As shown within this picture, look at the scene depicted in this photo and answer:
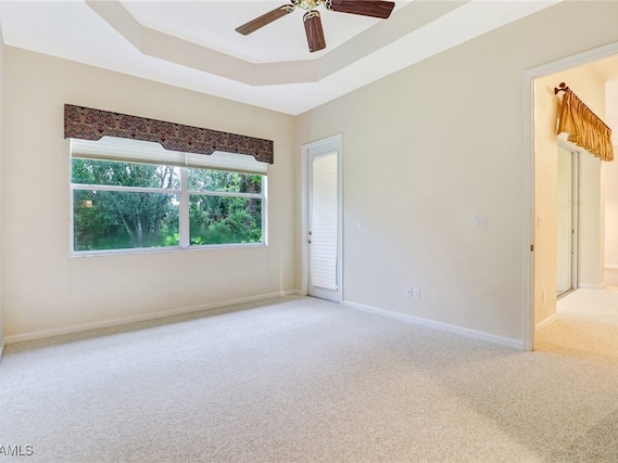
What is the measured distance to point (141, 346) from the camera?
3133 millimetres

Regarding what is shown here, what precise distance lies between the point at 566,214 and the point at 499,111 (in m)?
3.48

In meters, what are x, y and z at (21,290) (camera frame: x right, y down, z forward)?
(-2.85, 0.58, 3.24)

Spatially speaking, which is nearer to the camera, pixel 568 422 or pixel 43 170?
pixel 568 422

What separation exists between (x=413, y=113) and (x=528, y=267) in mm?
2028

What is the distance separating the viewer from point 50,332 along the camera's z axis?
3403 millimetres

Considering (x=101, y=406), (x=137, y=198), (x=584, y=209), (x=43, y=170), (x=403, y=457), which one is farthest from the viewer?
(x=584, y=209)

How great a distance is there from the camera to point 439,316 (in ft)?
11.9

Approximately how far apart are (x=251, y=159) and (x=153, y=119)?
4.73ft

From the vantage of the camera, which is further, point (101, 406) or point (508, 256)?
point (508, 256)

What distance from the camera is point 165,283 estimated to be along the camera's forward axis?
418 centimetres

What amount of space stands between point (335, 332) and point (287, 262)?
2.07 meters

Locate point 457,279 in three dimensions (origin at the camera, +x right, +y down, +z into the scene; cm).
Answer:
(154, 50, 346)

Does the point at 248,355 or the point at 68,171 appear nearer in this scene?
the point at 248,355

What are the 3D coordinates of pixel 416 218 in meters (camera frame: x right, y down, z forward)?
(1.23, -0.15, 3.81)

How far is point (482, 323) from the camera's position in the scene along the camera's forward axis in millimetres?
3281

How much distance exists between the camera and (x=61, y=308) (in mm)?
3466

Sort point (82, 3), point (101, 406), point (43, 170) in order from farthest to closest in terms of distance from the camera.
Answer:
1. point (43, 170)
2. point (82, 3)
3. point (101, 406)

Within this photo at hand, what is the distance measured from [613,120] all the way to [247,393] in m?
7.96

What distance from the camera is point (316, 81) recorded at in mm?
4115

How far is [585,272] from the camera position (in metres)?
5.80

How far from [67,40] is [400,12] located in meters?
3.15

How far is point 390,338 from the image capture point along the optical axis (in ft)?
10.9
